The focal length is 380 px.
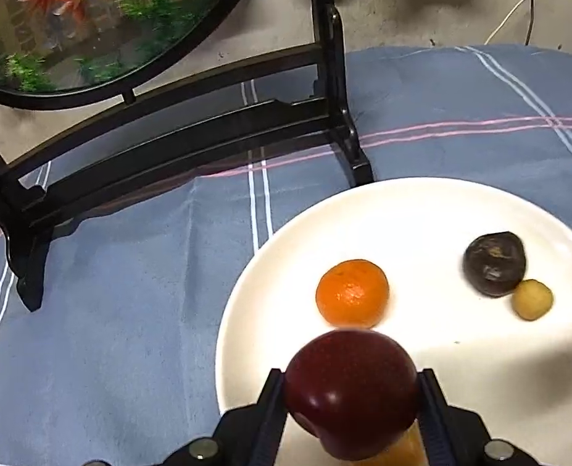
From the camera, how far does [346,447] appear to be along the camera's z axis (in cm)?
9.0

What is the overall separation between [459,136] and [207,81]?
0.230 meters

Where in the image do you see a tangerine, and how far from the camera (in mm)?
(352, 293), 207 mm

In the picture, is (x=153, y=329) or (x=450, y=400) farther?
(x=153, y=329)

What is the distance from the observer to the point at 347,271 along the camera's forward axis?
21.6 cm

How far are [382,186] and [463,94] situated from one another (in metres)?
0.195

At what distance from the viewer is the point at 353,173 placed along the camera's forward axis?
307 millimetres

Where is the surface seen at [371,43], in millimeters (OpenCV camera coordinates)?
(205, -512, 906)

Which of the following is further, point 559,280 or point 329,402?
point 559,280

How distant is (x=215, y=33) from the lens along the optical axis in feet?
2.812

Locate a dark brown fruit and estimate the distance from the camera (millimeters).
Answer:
(493, 262), 212 millimeters

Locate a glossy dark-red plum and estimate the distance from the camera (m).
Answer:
[352,392], 0.090 m

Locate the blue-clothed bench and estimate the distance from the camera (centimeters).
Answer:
(505,123), 32.2 centimeters

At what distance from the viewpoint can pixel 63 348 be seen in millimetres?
266

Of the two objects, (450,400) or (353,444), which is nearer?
(353,444)

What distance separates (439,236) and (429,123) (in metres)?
0.147

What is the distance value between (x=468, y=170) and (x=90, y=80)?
325 mm

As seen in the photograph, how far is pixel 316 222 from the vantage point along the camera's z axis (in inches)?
10.31

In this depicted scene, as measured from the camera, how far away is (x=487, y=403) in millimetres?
176

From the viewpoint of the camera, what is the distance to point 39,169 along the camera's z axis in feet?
1.518

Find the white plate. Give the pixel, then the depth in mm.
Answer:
(566, 253), 206 mm

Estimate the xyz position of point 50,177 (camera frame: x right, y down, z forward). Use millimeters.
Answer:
(-325, -84, 444)

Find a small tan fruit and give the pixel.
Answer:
(530,300)
